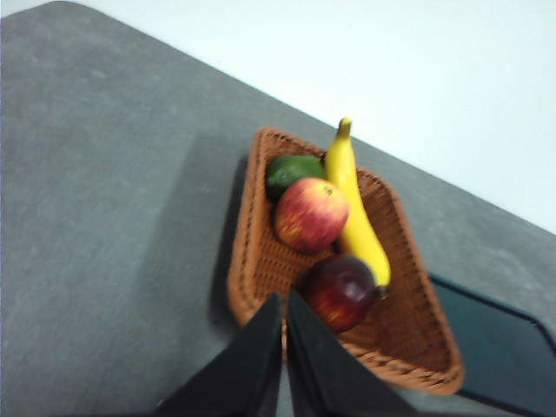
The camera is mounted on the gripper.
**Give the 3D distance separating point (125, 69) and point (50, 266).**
35.4 centimetres

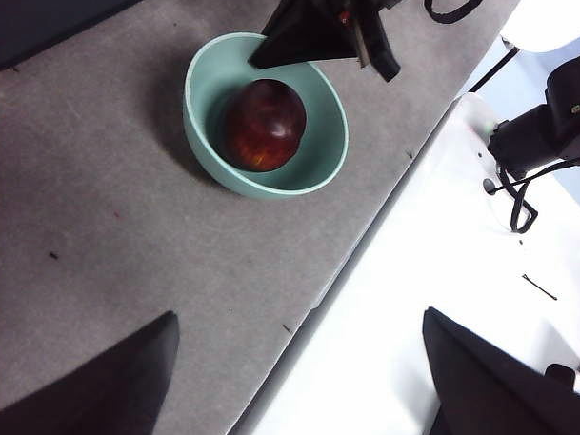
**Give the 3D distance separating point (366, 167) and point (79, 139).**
23.3 centimetres

